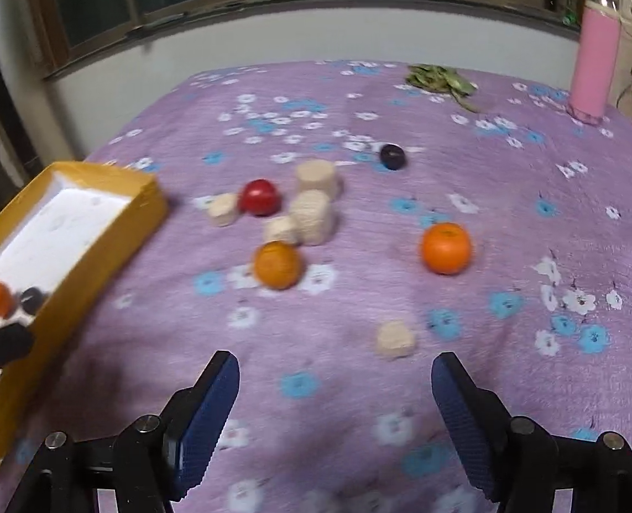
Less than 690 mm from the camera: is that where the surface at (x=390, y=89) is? yes
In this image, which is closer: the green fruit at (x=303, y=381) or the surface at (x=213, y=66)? no green fruit in this image
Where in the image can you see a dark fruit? (x=393, y=156)
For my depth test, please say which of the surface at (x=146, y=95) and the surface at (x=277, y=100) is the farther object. surface at (x=146, y=95)
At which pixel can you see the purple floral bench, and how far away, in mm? (x=611, y=209), 243 mm
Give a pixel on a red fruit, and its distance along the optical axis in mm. (x=259, y=197), 263 mm
